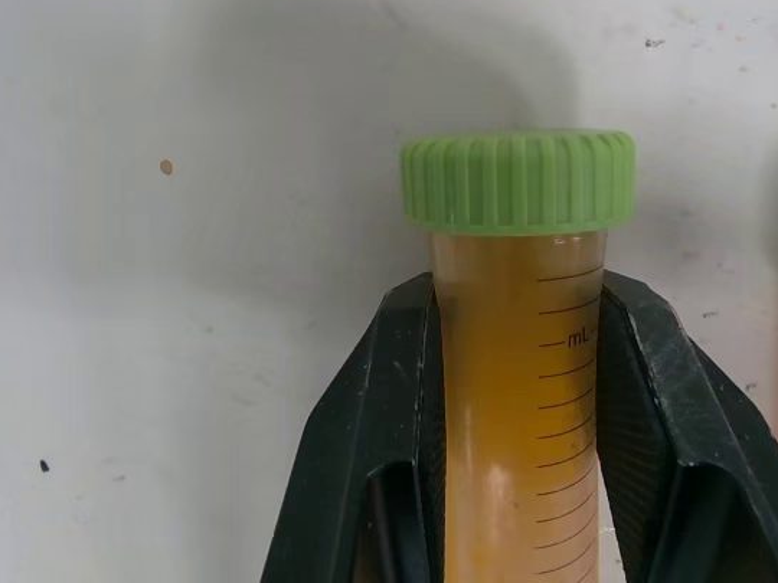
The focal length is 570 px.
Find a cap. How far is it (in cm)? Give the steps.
Pixel: (513, 180)
Endpoints: (402, 188), (635, 178)
Span in pixels = sqrt((635 - 402)**2 + (188 - 178)**2) = 233 px
Physical span ~ 3.3 cm
Depth = focal length * physical span / span in pixels = 570 * 3.3 / 233 = 8.1 cm
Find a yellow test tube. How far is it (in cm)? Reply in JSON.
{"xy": [517, 208], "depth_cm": 7.5}
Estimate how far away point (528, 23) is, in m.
0.092
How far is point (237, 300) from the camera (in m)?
0.107
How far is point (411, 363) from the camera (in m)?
0.071
